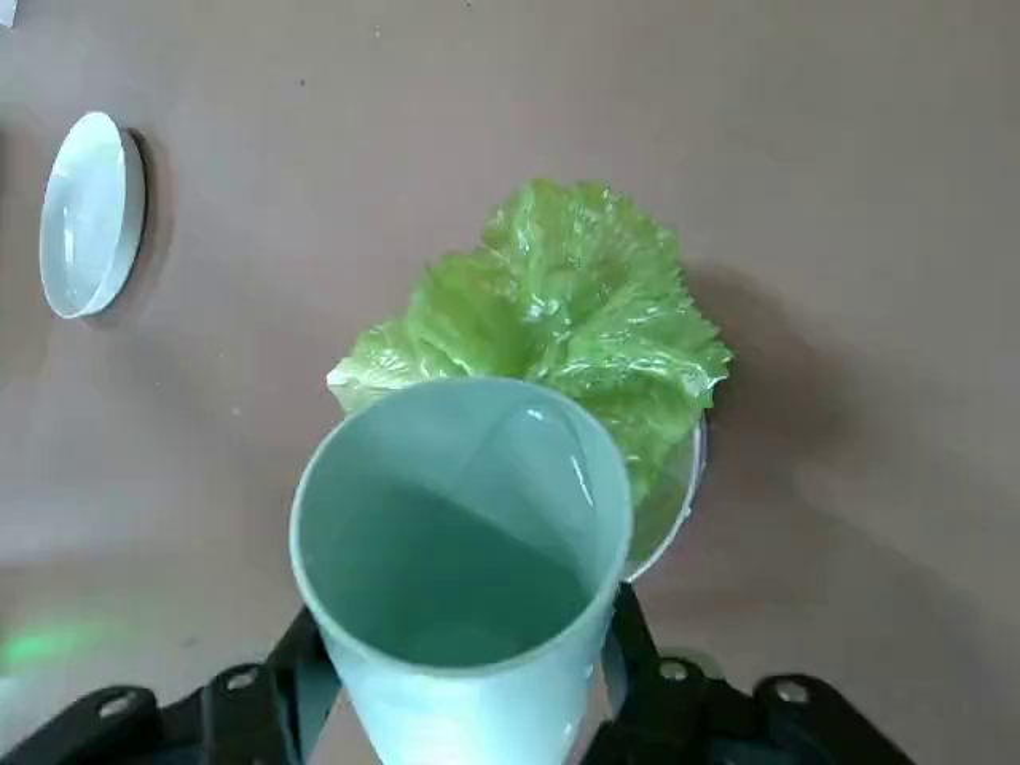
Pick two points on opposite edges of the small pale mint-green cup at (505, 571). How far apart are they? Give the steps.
Physical span ≈ 6.0 cm
Edges: (295, 571), (622, 571)
Span in the image = 622 − 295 = 327 px
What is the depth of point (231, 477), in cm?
42.3
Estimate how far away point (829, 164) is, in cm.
22.1
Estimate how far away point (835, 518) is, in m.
0.21
